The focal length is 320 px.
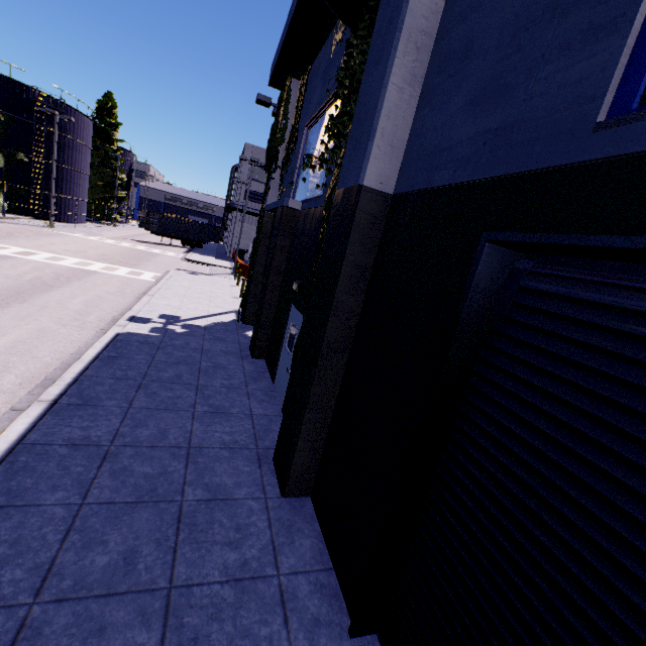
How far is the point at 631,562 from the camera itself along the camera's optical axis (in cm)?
177

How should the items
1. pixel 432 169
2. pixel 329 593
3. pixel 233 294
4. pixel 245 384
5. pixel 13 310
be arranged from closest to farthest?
1. pixel 432 169
2. pixel 329 593
3. pixel 245 384
4. pixel 13 310
5. pixel 233 294

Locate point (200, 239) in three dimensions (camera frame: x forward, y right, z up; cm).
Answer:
(4584, -1741, 1182)

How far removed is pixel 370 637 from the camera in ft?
11.9

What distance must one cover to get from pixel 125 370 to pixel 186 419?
2565mm

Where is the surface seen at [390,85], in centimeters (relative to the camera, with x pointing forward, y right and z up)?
(399, 83, 294)

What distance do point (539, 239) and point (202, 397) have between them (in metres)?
7.38

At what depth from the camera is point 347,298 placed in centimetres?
463

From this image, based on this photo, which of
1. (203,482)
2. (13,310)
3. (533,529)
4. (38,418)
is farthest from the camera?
(13,310)

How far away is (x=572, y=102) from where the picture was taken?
2.21 metres

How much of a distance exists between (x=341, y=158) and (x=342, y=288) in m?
2.13

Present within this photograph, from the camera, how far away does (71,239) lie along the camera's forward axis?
27.5 m

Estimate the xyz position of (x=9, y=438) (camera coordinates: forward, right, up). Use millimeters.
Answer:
(5086, -4935, -1820)

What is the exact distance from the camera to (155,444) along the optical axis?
577 cm

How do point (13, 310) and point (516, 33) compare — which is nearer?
point (516, 33)

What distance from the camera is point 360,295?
4.68m

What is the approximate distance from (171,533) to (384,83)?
6.37 m

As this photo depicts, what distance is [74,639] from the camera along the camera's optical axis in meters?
3.03

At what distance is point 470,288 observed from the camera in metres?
2.72

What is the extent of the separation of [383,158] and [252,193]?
44.7 metres

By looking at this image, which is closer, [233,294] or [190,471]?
[190,471]

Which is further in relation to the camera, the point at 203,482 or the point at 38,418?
the point at 38,418

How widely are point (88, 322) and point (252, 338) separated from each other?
223 inches
